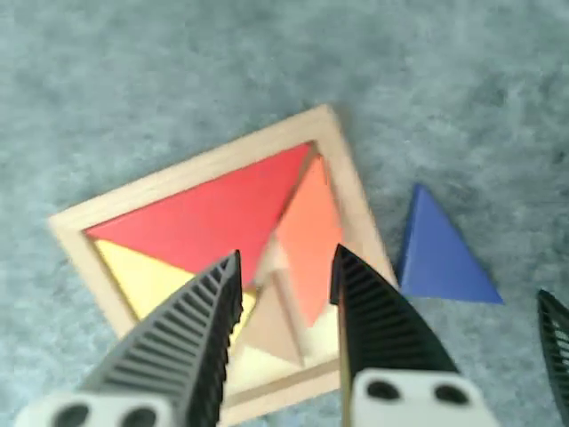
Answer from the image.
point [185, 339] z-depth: 3.5 inches
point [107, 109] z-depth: 5.9 inches
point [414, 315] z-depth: 3.7 inches
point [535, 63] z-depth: 5.8 inches
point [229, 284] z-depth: 4.3 inches
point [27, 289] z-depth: 7.0 inches
